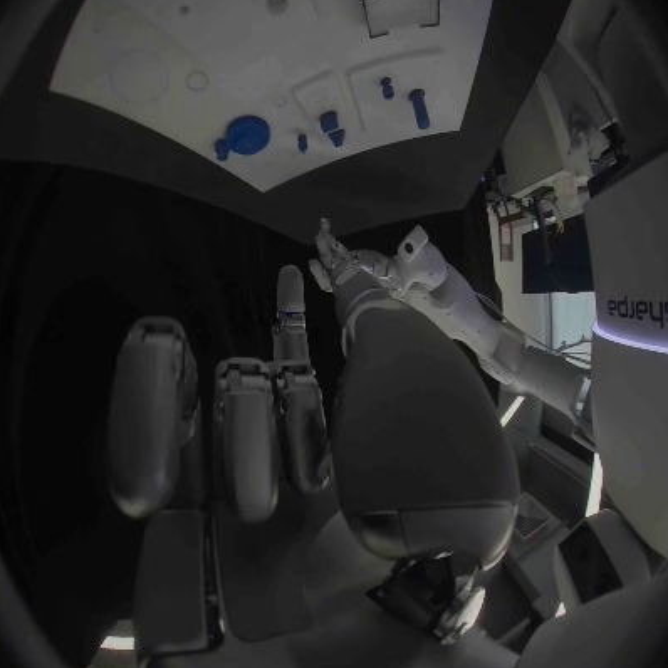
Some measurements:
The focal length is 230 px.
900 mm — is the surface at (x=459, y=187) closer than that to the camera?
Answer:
Yes
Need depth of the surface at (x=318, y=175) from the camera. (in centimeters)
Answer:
About 41 cm
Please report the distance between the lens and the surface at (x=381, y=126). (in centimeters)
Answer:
About 29 cm
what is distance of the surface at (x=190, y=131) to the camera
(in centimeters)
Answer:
About 21 cm
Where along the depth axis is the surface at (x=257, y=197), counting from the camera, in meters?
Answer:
About 0.43 m
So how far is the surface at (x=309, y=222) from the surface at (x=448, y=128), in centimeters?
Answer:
About 43 cm
